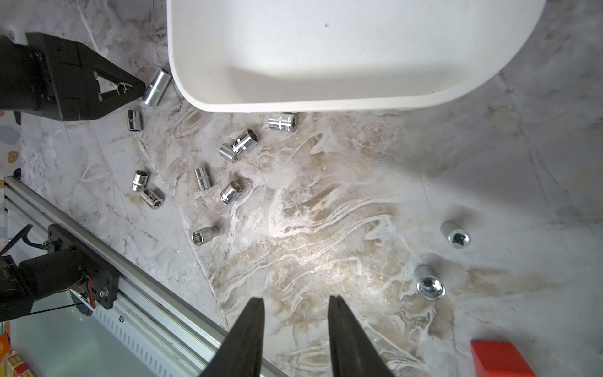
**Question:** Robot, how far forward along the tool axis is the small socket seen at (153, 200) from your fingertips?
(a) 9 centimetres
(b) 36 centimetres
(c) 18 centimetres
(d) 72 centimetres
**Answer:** (c) 18 centimetres

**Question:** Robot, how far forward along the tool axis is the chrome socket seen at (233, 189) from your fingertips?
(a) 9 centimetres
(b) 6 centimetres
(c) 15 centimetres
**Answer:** (c) 15 centimetres

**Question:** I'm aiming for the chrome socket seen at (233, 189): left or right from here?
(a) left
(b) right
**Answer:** (a) left

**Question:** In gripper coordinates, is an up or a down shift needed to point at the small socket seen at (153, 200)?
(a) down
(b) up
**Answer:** (a) down

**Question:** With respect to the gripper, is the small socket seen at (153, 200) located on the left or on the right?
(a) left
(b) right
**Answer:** (a) left

